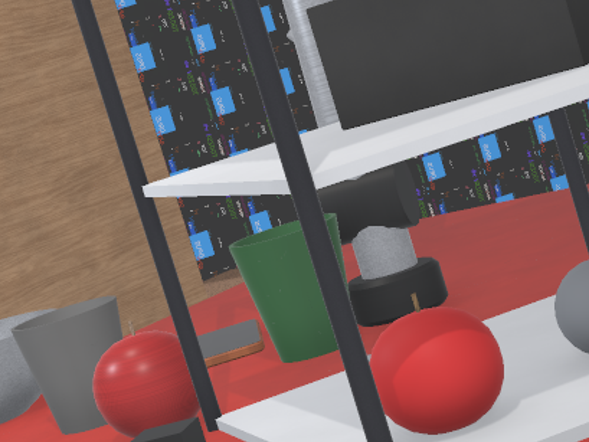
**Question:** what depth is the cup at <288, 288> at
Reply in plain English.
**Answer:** Its depth is about 1.44 metres.

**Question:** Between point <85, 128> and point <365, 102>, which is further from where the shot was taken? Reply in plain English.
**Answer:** Point <85, 128> is the more distant one.

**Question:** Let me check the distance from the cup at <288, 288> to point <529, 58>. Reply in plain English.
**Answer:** 0.37 metres or so.

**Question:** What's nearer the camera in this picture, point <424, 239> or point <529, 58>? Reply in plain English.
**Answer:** I'd say point <529, 58>.

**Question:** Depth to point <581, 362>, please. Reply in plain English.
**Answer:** Close to 1.13 metres.

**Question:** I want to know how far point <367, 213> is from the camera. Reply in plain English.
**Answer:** Point <367, 213> sits about 1.50 metres away.

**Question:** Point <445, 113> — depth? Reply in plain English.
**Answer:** 1.08 metres from the camera.

